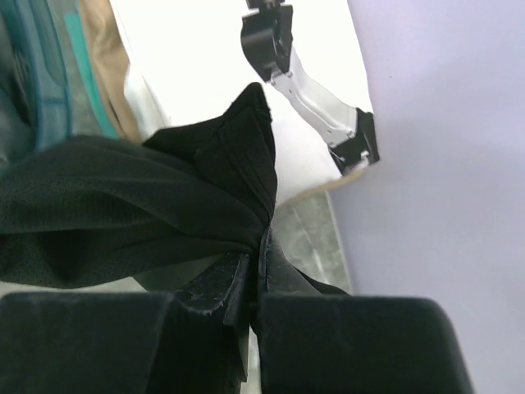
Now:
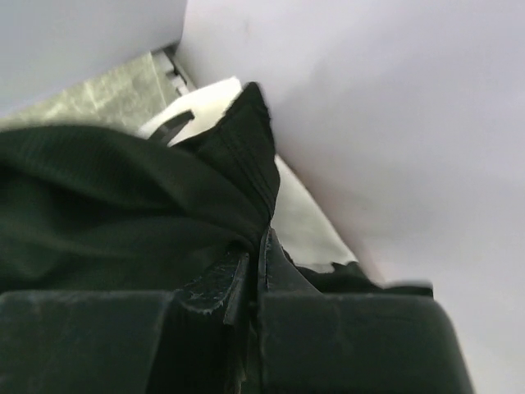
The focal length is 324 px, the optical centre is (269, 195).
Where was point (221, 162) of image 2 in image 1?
moved
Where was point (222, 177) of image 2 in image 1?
moved
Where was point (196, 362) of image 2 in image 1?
on the gripper
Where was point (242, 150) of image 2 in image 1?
moved
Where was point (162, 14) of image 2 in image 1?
out of view
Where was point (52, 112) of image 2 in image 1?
out of view
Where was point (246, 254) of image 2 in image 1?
on the gripper
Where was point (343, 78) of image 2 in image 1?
out of view
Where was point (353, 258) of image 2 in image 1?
[372, 111]
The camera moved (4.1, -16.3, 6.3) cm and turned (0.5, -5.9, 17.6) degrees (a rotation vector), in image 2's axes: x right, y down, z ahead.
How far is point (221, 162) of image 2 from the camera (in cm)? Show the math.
Same point in image 1: it moved, so can't triangulate
Depth ≈ 14.4 cm
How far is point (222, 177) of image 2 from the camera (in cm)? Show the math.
Same point in image 1: it moved, so can't triangulate
Depth ≈ 14.2 cm
